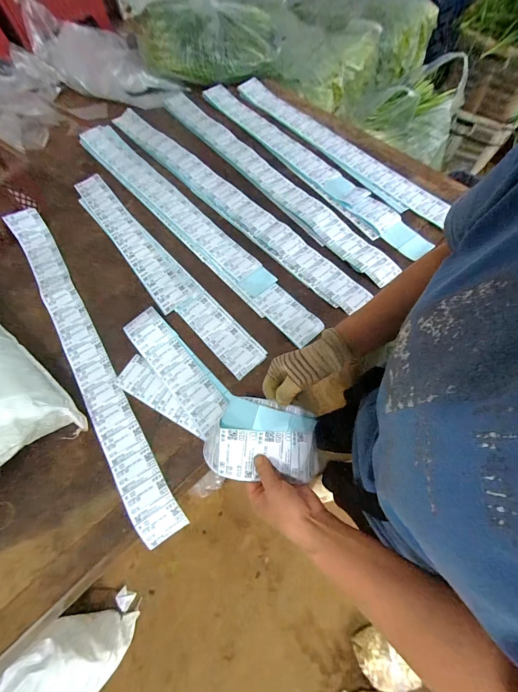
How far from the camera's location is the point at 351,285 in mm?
624

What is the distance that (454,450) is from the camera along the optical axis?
189mm

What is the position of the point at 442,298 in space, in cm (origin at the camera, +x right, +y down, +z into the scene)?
(14.9, -3.9, 23.1)

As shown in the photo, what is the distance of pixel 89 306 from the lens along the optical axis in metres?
0.63

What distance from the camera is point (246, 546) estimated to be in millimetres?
1090

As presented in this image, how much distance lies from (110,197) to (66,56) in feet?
1.99

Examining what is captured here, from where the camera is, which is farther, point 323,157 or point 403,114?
point 403,114

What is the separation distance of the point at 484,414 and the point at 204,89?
111.2 cm

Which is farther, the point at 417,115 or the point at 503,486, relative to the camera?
the point at 417,115

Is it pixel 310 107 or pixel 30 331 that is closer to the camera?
pixel 30 331

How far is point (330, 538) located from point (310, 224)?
629 mm

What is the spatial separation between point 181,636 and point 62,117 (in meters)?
1.71

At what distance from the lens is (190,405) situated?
0.54 meters

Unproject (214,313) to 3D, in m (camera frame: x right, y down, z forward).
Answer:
(-0.094, -0.071, 0.612)

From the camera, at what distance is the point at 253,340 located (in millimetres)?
588

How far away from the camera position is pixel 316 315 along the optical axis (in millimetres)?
597

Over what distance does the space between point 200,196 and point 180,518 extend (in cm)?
72.6

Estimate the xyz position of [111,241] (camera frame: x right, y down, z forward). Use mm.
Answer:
(-362, -256, 701)

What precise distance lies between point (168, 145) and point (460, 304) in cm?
87.3

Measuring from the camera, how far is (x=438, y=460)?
197 mm

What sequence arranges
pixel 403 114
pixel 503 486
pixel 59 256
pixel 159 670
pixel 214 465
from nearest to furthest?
pixel 503 486
pixel 214 465
pixel 59 256
pixel 159 670
pixel 403 114

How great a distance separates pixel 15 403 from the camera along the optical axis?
1.424 feet

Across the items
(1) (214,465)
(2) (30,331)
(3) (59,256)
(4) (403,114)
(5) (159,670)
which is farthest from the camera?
(4) (403,114)
